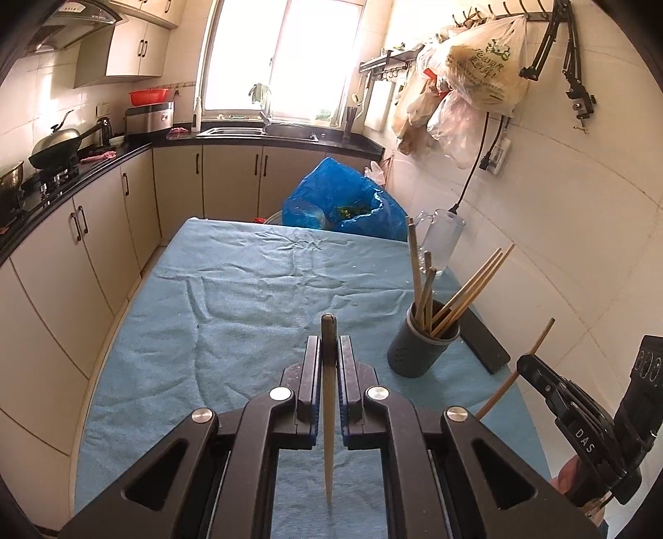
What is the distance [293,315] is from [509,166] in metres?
0.671

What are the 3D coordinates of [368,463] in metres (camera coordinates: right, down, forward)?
(0.046, 0.223, 0.244)

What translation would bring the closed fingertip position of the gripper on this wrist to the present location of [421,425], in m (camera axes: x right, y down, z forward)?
(0.029, 0.011, -0.064)

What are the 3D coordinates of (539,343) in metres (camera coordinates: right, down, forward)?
(0.176, 0.055, 0.154)

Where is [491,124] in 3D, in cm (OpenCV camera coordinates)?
(48.5, -46.0, 54.5)

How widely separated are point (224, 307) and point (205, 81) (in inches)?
80.49

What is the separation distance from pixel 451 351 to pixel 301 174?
1326mm

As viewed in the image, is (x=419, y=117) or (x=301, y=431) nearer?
(x=301, y=431)

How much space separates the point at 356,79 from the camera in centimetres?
148.0

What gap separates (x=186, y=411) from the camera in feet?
0.803

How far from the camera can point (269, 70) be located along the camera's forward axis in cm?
142.9

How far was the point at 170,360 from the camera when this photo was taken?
29.1cm

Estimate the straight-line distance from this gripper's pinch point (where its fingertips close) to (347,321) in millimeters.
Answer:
300

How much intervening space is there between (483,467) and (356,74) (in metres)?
2.117

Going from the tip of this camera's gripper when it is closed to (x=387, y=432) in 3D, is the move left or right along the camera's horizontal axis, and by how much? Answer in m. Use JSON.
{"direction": "right", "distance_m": 0.017}

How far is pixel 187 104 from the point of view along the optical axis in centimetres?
138.6

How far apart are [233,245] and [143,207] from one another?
1191 millimetres

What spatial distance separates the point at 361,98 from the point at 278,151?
0.800 m

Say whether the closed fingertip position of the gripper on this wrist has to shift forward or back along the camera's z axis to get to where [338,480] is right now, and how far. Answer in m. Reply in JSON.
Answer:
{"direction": "forward", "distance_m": 0.091}

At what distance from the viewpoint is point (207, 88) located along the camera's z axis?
1.441 m

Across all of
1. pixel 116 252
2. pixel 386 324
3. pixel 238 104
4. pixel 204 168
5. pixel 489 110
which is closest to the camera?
pixel 386 324

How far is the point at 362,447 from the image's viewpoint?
0.068 m

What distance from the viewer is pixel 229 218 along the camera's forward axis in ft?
5.057

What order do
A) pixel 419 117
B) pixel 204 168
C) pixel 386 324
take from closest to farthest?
pixel 386 324, pixel 419 117, pixel 204 168

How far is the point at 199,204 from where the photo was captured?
1439 mm

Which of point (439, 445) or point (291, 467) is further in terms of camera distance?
point (291, 467)

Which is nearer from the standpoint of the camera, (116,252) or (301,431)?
(301,431)
